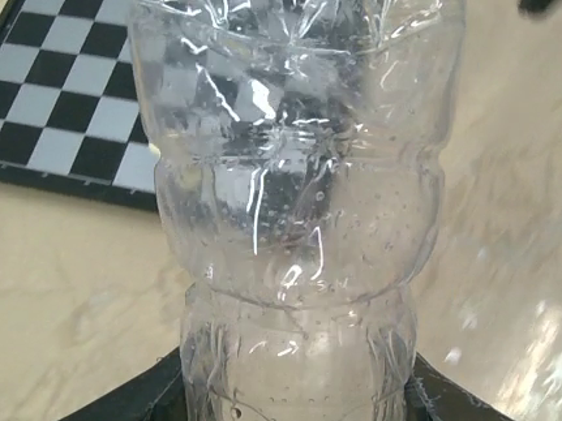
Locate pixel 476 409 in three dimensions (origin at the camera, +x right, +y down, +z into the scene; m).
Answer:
(0.033, 0.033, 0.080)

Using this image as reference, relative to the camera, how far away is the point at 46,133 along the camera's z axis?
1.375 feet

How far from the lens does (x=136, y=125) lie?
410 mm

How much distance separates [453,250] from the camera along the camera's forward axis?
1.165ft

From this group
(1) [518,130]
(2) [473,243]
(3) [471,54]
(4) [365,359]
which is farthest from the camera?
(3) [471,54]

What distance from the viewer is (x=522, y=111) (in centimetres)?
39.2

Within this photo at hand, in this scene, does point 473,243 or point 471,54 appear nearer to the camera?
point 473,243

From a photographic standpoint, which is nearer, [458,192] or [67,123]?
[458,192]

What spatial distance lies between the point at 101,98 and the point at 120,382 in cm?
22.2

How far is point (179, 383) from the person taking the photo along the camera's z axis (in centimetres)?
9.9

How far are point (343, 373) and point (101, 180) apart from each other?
348 mm

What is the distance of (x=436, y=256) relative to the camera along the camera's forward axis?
355mm

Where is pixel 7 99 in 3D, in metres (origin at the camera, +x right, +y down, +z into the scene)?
(-0.220, -0.088, 0.438)

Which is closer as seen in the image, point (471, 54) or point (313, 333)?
point (313, 333)

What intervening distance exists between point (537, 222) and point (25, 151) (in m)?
0.392

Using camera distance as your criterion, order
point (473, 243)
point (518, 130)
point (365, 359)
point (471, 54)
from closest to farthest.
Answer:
1. point (365, 359)
2. point (473, 243)
3. point (518, 130)
4. point (471, 54)

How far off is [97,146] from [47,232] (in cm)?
7.7

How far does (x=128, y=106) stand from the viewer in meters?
0.418

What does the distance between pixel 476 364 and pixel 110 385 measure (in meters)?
0.250

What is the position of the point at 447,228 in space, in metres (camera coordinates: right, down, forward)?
(0.122, 0.013, 0.362)

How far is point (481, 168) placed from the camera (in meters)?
0.378

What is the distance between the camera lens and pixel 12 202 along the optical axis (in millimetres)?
423

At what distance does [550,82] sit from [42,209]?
0.417m
